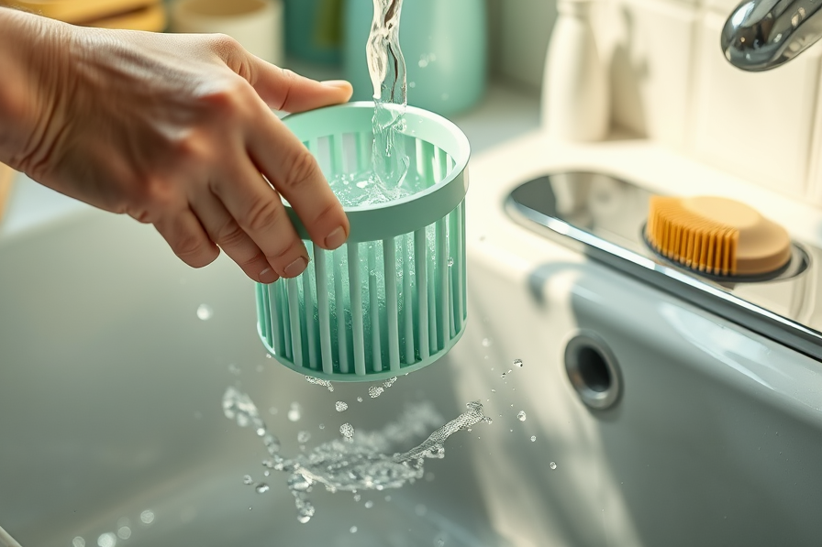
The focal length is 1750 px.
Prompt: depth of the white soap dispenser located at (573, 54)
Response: It's about 123.0 centimeters away.

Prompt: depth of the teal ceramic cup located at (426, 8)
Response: It's about 125.7 centimeters away.

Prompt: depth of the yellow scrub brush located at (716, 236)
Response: It's about 107.9 centimeters away.

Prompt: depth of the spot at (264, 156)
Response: It's about 86.8 centimeters away.

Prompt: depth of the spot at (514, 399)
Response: It's about 116.1 centimeters away.

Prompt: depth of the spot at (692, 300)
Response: It's about 107.4 centimeters away.

